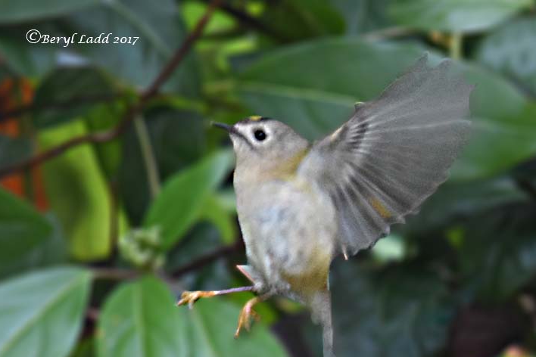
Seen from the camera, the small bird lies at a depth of 0.38 m.
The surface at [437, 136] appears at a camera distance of 0.34 m.
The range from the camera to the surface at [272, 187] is 0.36 m.
